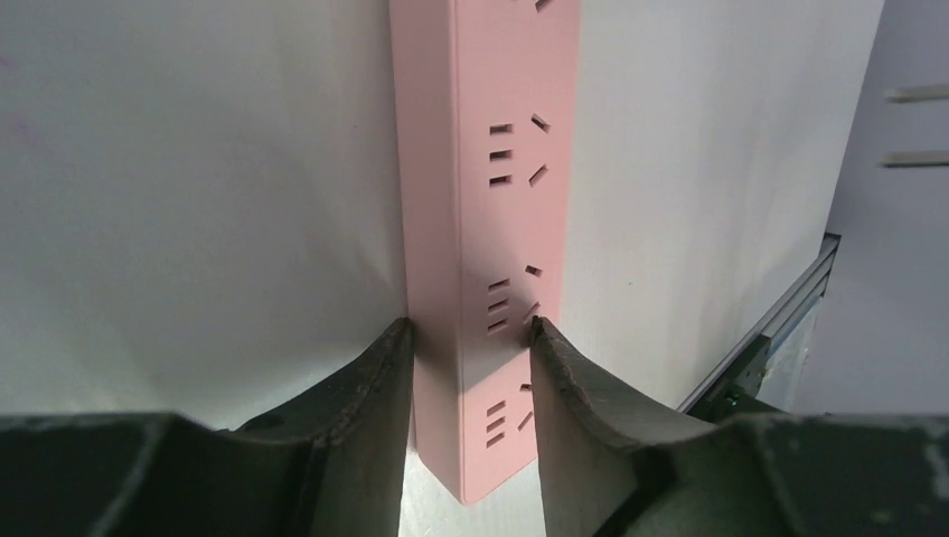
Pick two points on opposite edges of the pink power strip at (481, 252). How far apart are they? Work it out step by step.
Real size ≈ 4.8 cm
Edges: (405, 252), (563, 252)
Apparent size = 563 - 405 = 158 px
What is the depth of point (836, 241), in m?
0.554
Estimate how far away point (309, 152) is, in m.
0.116
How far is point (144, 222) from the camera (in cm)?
9.8
